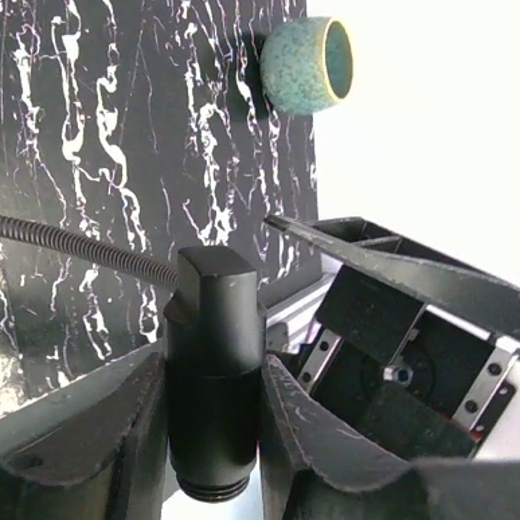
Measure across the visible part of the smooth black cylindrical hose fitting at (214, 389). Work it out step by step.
Physical size: about 6.5 cm
Opposite edges: (214, 247), (214, 501)
Apparent size = 501 - 247 = 254 px
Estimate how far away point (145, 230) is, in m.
0.47
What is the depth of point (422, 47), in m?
0.68
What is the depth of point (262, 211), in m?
0.64
